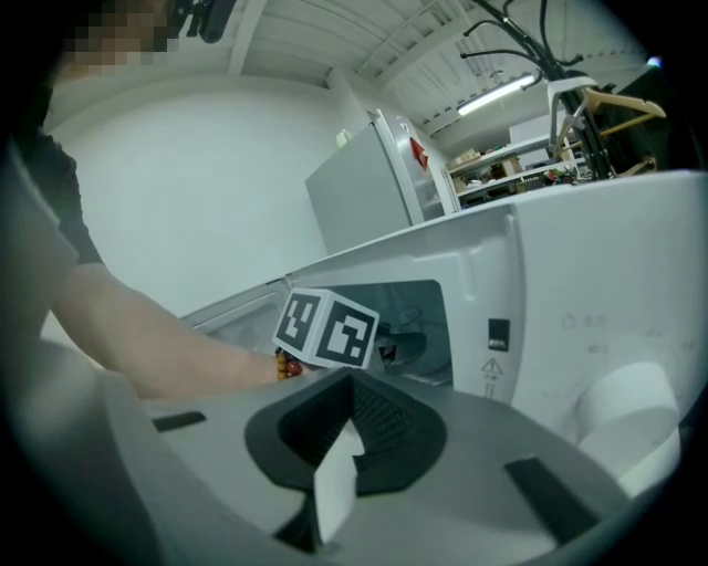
From where the camera stands, is point 351,236 or point 337,320 closer? The closer one is point 337,320.
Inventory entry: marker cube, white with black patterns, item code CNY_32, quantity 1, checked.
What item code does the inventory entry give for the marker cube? The item code for the marker cube is CNY_32.
What's the straight distance from point 333,175 over to the grey fridge @ 376,182, in centimeters? It comes to 24.0 centimetres.
Point 333,175 is less than 55 centimetres from camera, true? Return a boolean. False
Along the viewing direction, how far away is the grey fridge @ 376,182, in centimeters? Maybe 58.5 centimetres.
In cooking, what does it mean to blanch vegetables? Boil briefly, then cool quickly
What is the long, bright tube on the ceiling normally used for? Lighting the room
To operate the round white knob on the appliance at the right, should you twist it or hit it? Twist
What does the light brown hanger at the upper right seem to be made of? Wood
